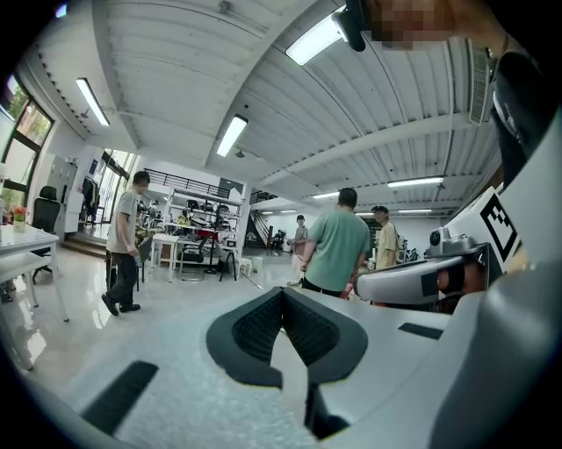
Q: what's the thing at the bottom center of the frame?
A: It's a black gripper with two ribbed jaws.
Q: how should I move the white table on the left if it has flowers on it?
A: Take the flowers off first, then lift it level.
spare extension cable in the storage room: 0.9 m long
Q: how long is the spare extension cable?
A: 0.9 m
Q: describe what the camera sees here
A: A fisheye view of a bright workshop with a white ceiling, several people standing or walking around, tables and equipment in the back, and a black gripper up front.
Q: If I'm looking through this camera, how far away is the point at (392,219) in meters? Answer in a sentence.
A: I'd say 4.68 meters.
